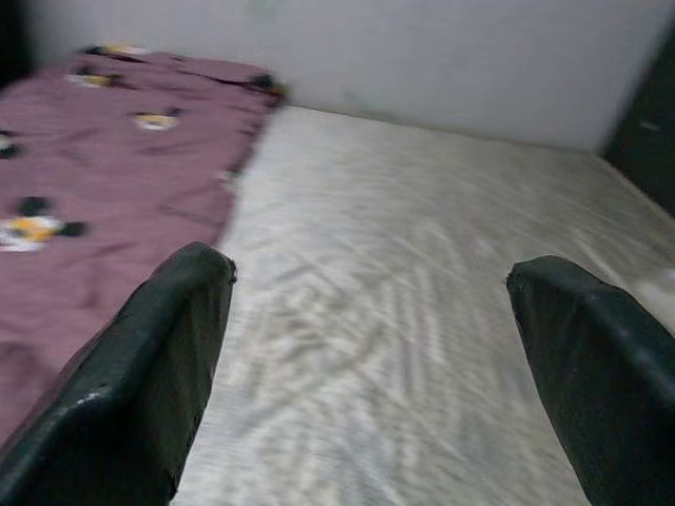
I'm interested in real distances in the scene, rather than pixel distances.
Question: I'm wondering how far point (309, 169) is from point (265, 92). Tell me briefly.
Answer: About 365 mm, straight-line.

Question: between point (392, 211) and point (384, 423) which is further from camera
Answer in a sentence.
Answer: Point (392, 211) is the more distant one.

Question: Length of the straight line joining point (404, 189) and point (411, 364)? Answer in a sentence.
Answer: It's about 521 mm.

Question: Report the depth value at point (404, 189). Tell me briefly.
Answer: About 1025 mm.

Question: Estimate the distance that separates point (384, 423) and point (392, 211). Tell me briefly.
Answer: Approximately 509 mm.

